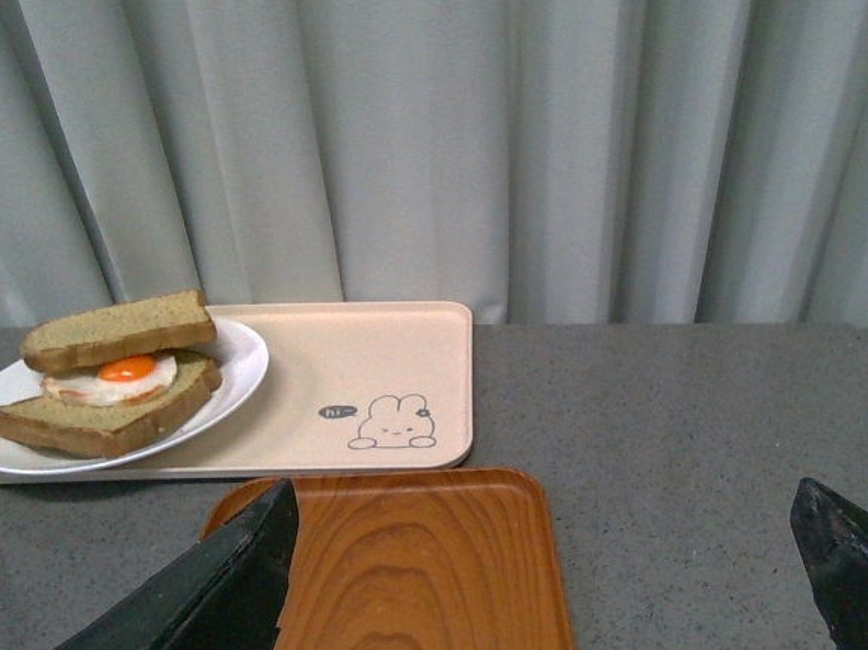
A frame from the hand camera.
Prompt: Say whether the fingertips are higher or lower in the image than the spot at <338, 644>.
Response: higher

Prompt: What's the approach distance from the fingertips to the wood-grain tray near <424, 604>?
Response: ~15.3cm

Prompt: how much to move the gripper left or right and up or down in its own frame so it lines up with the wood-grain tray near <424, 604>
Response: left 4.2cm, then down 22.7cm

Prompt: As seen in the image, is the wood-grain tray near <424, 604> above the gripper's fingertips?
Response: no

